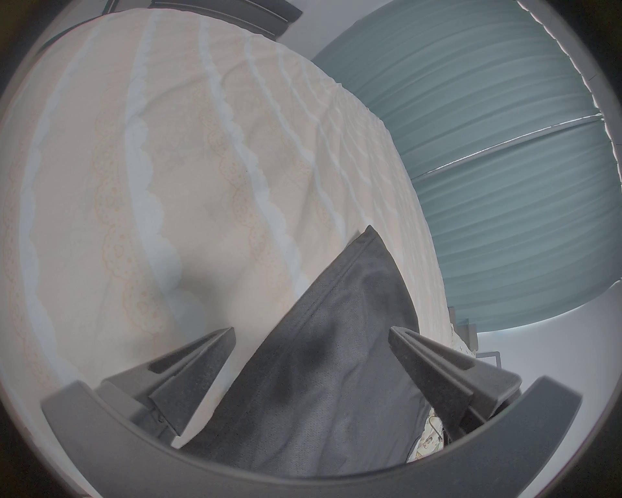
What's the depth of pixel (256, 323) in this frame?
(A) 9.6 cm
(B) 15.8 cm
(A)
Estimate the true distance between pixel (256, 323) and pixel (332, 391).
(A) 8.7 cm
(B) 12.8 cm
(A)
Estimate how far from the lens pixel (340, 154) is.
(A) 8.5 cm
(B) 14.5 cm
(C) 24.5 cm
(C)
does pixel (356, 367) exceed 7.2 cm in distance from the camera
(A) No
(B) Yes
(B)
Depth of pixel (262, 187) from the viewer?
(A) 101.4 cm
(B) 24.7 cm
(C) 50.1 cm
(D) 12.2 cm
(D)
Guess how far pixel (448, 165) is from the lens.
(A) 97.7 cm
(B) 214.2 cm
(A)
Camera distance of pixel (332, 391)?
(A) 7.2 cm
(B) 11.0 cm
(B)
